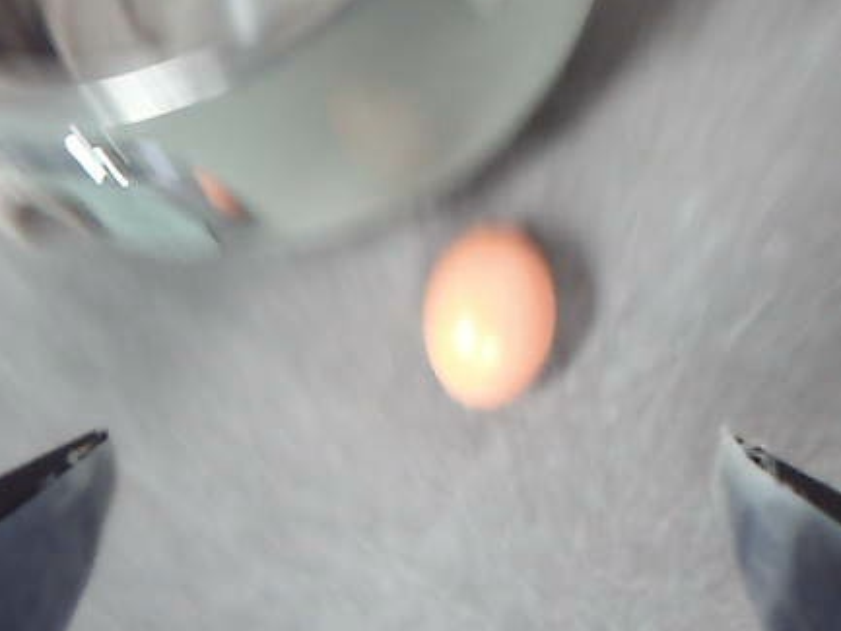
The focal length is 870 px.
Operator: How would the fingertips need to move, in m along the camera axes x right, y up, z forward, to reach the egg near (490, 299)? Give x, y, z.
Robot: (0.017, 0.022, 0.140)
